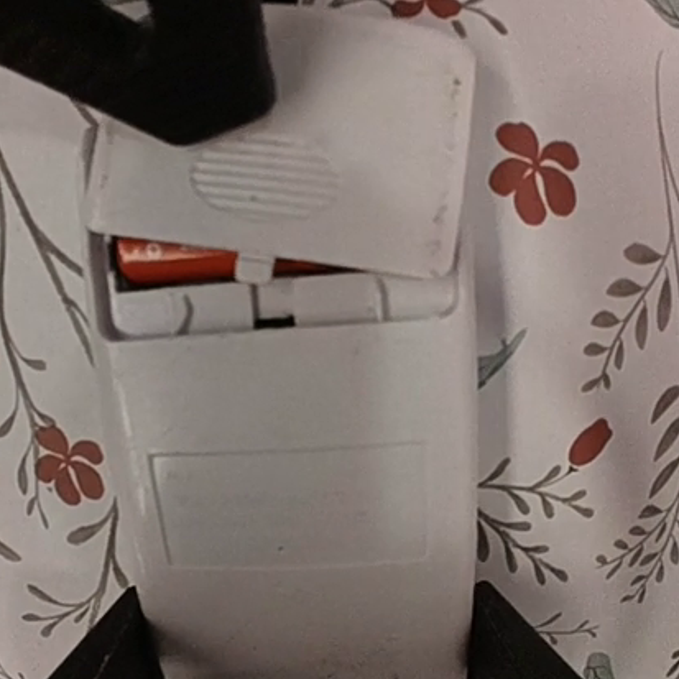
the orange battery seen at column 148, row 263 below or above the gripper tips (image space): above
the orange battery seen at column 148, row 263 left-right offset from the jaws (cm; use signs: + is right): -2.1
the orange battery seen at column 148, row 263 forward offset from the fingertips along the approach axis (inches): 0.2
